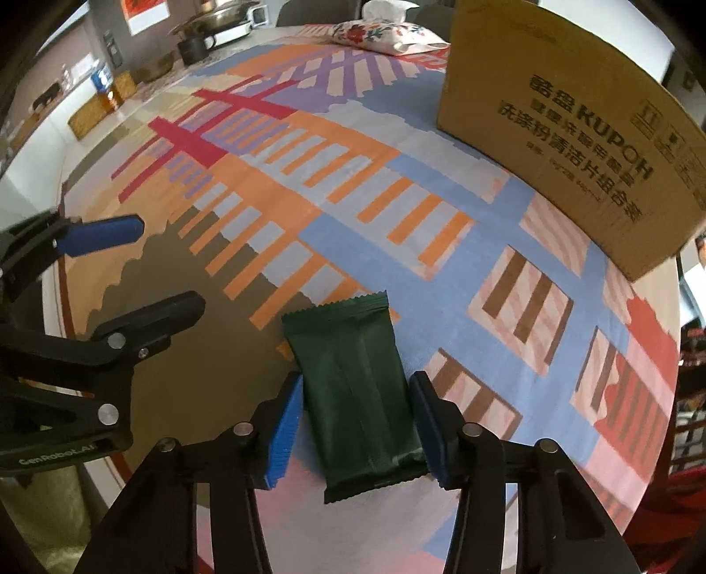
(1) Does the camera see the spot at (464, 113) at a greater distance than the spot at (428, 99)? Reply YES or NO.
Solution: NO
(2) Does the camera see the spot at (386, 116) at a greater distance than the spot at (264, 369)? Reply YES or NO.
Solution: YES
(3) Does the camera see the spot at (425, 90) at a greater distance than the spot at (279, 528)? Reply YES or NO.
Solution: YES
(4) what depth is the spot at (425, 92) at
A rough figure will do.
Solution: Approximately 237mm
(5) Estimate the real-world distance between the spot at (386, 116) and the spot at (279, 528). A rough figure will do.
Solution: Approximately 315mm
